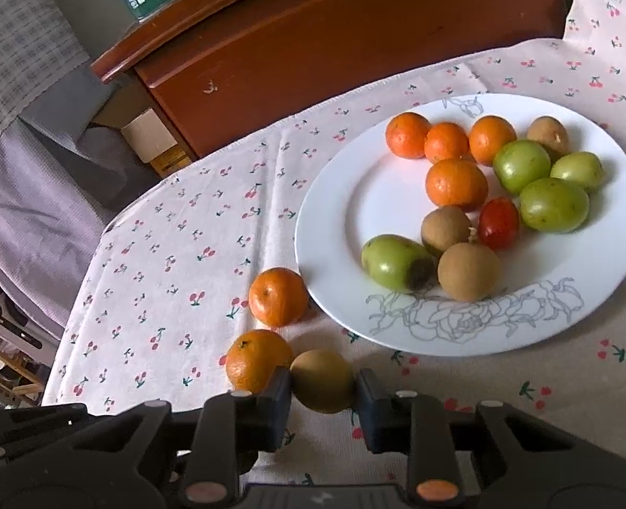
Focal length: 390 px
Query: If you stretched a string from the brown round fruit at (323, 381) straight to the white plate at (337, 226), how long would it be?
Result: around 12.2 cm
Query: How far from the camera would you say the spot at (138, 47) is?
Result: around 30.9 cm
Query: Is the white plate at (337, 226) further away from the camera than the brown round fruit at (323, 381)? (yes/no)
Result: yes
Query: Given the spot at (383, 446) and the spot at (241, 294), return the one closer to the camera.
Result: the spot at (383, 446)
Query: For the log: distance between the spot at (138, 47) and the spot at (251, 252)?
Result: around 23.5 cm
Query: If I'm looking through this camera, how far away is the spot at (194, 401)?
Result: around 20.7 cm
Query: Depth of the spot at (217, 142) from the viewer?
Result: around 40.5 cm
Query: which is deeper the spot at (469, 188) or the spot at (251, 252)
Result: the spot at (251, 252)
